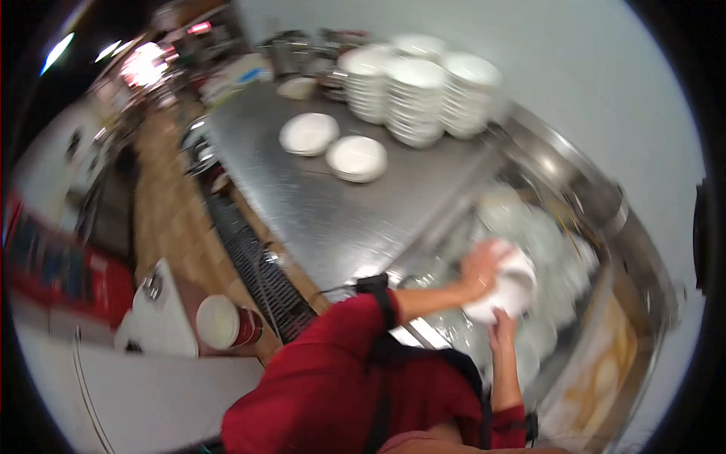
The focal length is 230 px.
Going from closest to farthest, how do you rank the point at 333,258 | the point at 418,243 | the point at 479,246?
the point at 479,246 → the point at 418,243 → the point at 333,258

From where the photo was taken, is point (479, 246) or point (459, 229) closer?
point (479, 246)

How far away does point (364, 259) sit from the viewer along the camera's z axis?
590 millimetres

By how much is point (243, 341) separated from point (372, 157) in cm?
115.8

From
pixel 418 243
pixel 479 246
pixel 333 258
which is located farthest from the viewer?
pixel 333 258

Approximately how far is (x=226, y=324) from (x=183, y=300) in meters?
0.633

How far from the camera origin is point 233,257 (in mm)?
1619

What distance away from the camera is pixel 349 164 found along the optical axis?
0.638 metres

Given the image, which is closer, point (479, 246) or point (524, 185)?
point (479, 246)

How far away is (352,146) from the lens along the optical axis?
2.107ft

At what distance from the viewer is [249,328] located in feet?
3.819

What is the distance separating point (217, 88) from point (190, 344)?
7.003 feet

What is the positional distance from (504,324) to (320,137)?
749 mm

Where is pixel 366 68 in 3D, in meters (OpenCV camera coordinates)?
(0.028, -0.530, 0.593)

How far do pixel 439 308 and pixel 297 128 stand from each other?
2.320 feet

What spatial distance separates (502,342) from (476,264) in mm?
202

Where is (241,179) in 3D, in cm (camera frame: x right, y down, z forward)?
(-47.0, -23.1, 84.1)

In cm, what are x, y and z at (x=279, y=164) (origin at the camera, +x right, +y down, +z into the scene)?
(-29.6, -27.3, 82.6)

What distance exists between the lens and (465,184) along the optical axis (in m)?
0.595

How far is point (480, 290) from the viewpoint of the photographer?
36.8 cm

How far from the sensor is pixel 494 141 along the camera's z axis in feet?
2.095

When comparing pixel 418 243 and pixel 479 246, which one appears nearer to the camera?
pixel 479 246

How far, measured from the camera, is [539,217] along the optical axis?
0.548m
